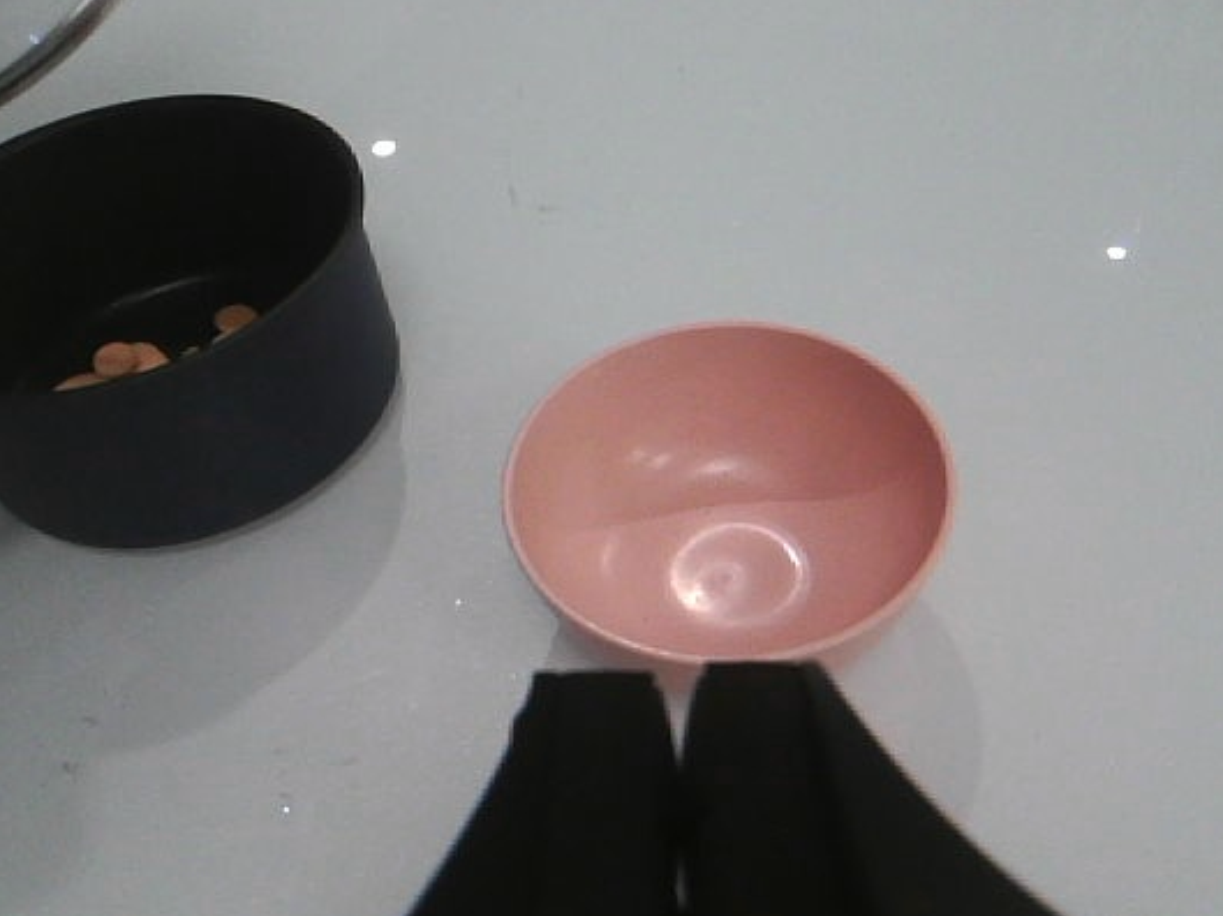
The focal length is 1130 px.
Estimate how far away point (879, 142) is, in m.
0.567
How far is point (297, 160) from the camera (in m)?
0.481
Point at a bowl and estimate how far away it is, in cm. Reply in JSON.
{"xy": [734, 491], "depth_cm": 40.4}
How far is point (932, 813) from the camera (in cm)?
8.4
